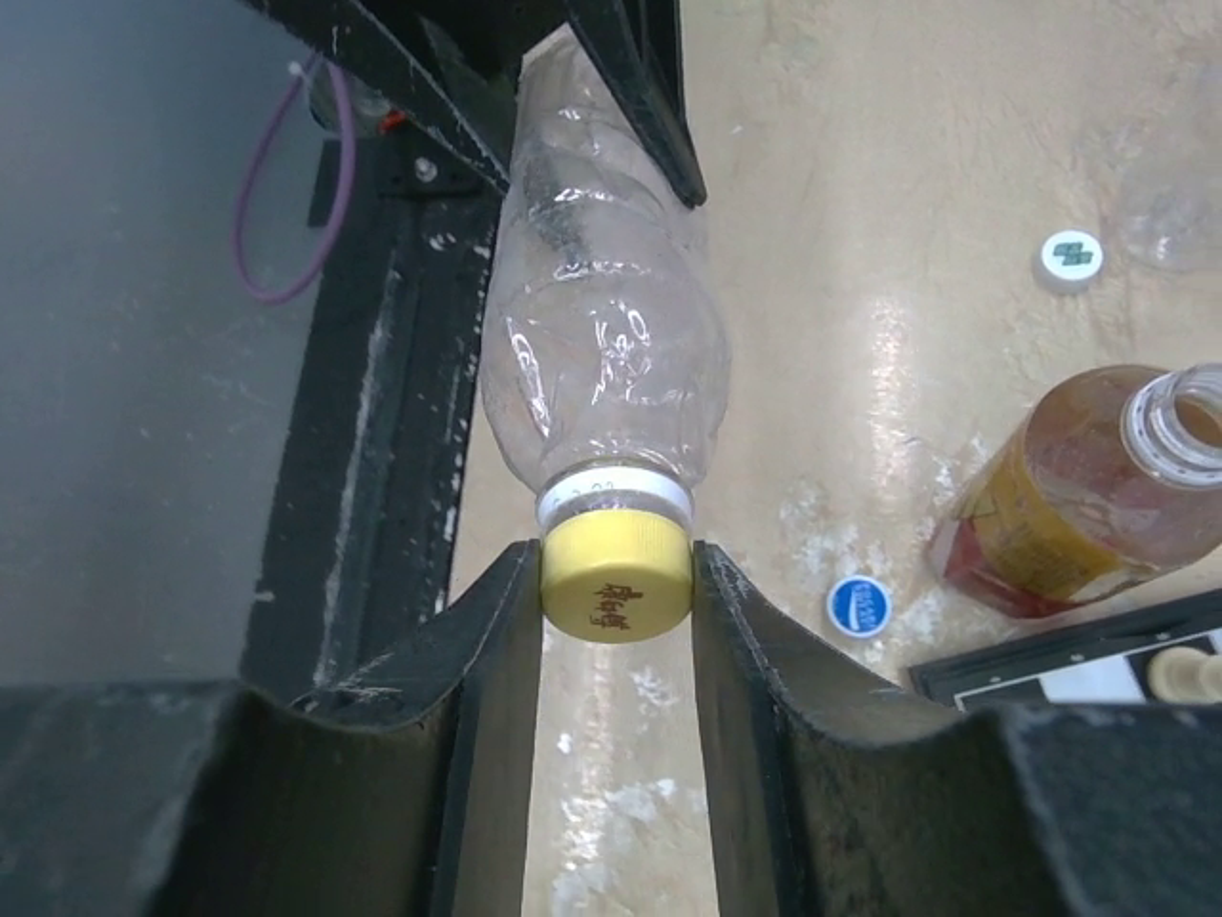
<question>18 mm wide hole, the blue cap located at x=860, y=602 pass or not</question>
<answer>nope</answer>
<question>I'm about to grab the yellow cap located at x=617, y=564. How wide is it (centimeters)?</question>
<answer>roughly 2.7 cm</answer>
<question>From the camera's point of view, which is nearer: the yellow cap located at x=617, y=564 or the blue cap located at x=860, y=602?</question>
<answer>the yellow cap</answer>
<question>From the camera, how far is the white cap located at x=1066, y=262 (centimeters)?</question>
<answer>roughly 37.6 cm</answer>
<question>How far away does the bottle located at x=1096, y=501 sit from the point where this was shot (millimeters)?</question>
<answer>roughly 215 mm</answer>
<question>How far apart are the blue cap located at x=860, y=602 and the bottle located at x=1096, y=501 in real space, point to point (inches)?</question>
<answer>roughly 5.7 in</answer>
